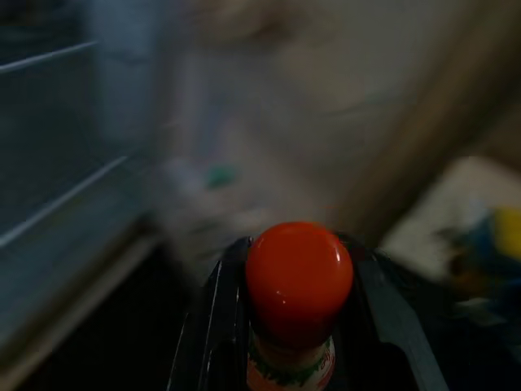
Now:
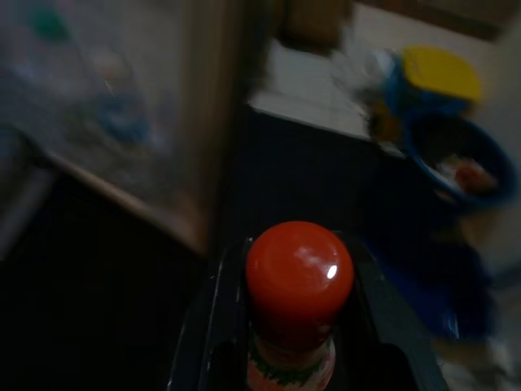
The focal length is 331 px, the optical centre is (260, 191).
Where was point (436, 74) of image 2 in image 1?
out of view
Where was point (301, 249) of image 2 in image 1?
moved
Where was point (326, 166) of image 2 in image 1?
hidden
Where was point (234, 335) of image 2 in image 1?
on the gripper
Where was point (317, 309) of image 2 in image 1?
on the gripper
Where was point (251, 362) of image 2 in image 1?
on the gripper
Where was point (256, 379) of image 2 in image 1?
on the gripper
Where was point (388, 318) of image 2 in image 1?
on the gripper
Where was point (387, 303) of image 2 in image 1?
on the gripper
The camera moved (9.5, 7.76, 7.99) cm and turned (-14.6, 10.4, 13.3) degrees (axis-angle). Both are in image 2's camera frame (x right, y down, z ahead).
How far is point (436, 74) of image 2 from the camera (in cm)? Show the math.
Match in image 1: out of view, so can't triangulate
Depth: about 87.5 cm
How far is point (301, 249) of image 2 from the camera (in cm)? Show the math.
Match in image 1: it moved, so can't triangulate
Depth: about 7.4 cm
